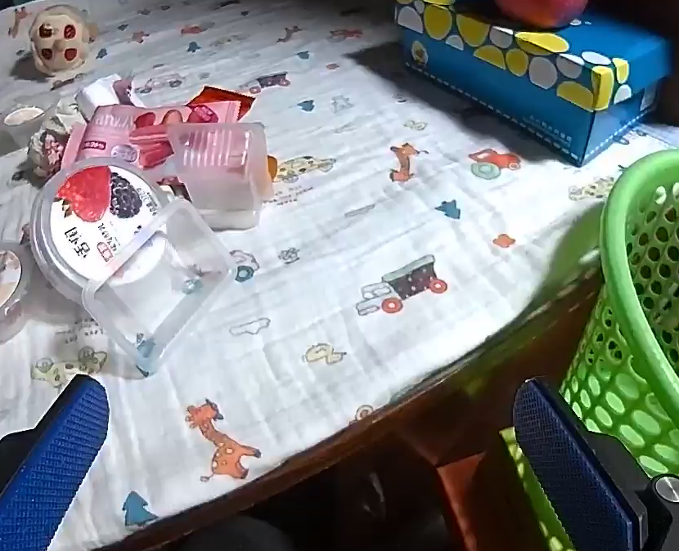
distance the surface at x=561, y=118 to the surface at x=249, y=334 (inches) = 11.1
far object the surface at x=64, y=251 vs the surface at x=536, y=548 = surface at x=536, y=548
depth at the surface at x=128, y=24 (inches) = 24.5
